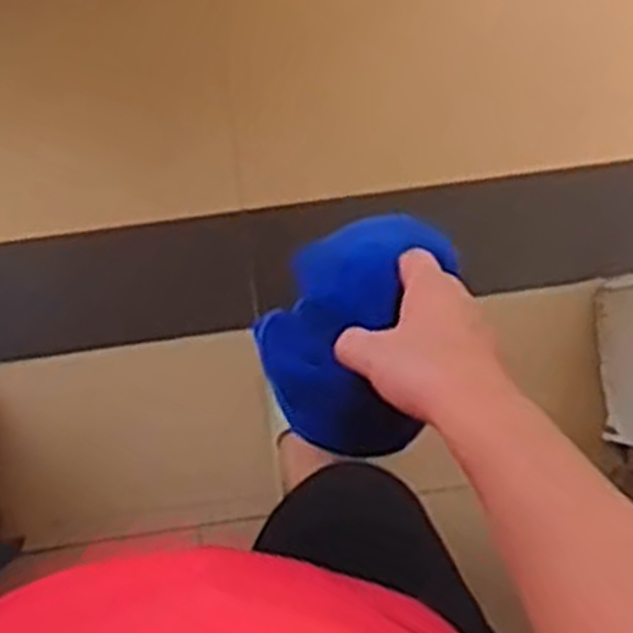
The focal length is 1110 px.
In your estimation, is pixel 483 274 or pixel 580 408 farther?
pixel 483 274

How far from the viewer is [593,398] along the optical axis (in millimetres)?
1326

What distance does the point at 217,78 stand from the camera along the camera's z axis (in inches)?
57.58

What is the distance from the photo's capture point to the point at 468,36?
1440 millimetres

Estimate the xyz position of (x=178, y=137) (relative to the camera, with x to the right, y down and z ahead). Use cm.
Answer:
(-18.6, -24.2, 149.4)

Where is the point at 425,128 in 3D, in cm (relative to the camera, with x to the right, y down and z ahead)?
(14.7, -25.3, 148.9)

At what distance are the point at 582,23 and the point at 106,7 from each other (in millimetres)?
599

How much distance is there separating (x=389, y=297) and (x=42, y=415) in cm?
77.9

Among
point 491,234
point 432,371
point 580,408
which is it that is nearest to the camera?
point 432,371

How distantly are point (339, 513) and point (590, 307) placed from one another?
0.529 metres

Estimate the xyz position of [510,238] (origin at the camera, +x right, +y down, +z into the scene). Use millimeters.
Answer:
(255, -102, 1464)

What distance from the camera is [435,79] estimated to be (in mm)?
1465

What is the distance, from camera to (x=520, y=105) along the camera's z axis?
1451mm

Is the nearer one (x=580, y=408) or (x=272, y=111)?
(x=580, y=408)

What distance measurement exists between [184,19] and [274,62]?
0.134 metres

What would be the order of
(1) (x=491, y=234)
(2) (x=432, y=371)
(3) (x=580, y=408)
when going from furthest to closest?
(1) (x=491, y=234), (3) (x=580, y=408), (2) (x=432, y=371)

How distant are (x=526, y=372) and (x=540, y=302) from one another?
0.088 meters

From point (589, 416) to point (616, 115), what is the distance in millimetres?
388

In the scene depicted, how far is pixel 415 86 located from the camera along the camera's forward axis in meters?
1.474

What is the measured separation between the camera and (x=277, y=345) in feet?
2.273

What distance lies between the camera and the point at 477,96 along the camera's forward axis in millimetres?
1457

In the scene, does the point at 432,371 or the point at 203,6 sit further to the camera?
the point at 203,6

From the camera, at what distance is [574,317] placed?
4.380ft
